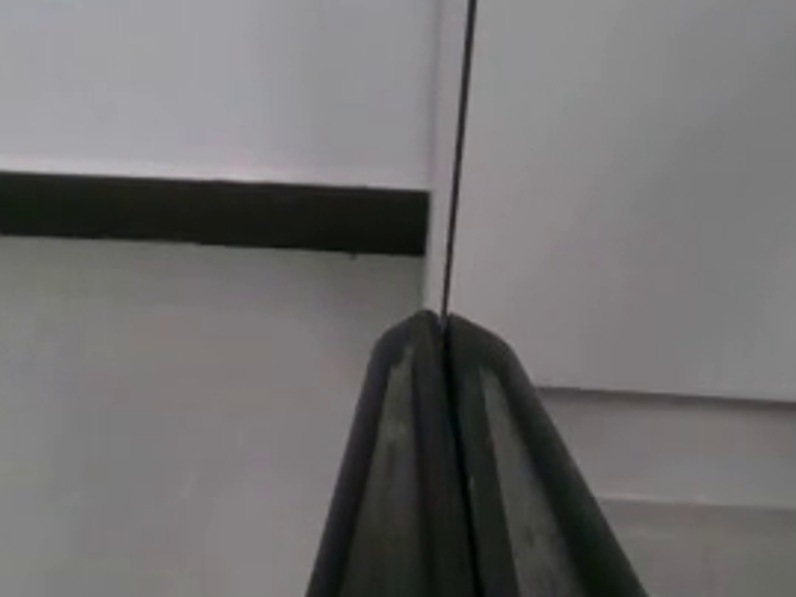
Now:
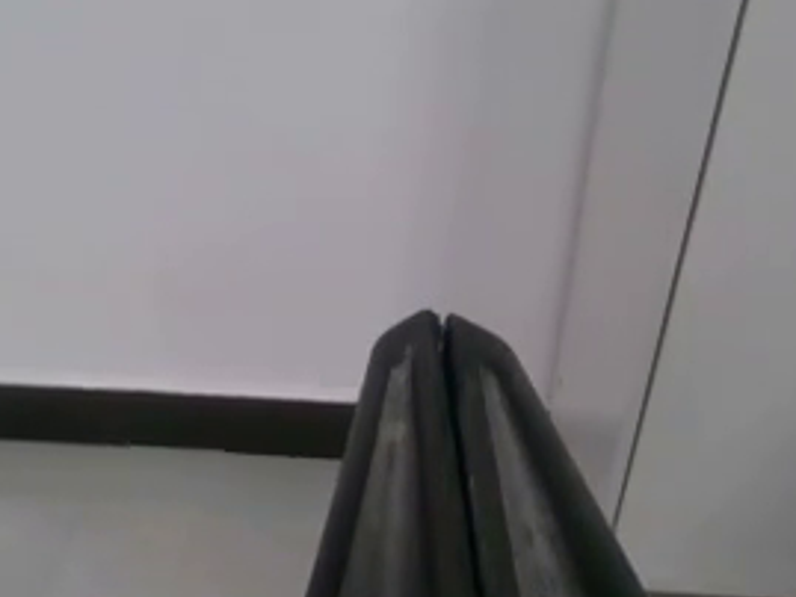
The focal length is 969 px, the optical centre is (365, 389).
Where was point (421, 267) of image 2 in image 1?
[272, 17]
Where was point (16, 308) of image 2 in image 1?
out of view
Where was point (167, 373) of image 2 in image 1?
[7, 150]
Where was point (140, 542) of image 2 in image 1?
out of view
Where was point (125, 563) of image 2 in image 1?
out of view
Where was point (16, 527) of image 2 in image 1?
out of view
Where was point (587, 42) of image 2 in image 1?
out of view
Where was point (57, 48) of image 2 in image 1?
out of view
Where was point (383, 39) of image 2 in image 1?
out of view
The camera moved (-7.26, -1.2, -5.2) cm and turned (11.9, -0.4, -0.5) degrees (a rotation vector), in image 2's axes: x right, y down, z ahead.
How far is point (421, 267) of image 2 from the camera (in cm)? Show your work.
In image 1: (272, 17)
Lens distortion: small
Corrected for the turn = (272, 17) rotated by (-11.9, 0.4, 0.5) degrees = (286, 233)
Disparity in x = 286 - 421 = -135 px
Pixels from centre = 286 - 365 = -79 px
Depth = (focal length × move right - pixels from centre × move ahead) / disparity = (969 × (-7.26) - (-79) × (-5.2)) / (-135) = (-7034.94 - 410.8) / (-135) = -7445.74 / (-135) = 55.2 cm
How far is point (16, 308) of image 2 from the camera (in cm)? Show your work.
In image 1: out of view, so can't triangulate
Depth by eye ≈ 58.9 cm
